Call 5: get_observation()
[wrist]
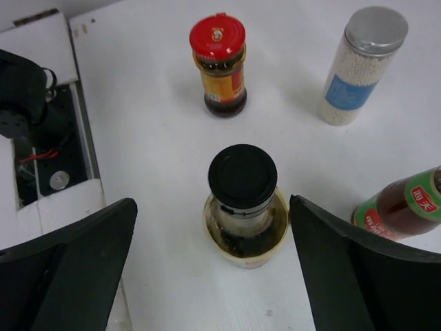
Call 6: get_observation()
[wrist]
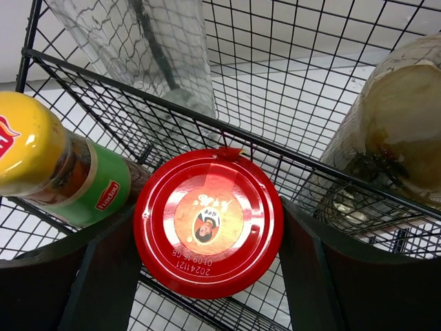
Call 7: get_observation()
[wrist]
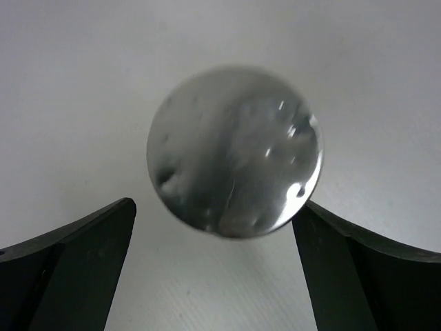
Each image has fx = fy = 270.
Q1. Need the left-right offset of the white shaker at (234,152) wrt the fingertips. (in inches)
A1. right 0.4

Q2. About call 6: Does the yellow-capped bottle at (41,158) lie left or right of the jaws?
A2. left

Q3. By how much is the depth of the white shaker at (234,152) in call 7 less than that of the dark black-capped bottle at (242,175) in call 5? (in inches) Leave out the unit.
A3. 1.5

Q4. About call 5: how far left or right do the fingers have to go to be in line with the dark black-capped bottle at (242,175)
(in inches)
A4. right 0.6

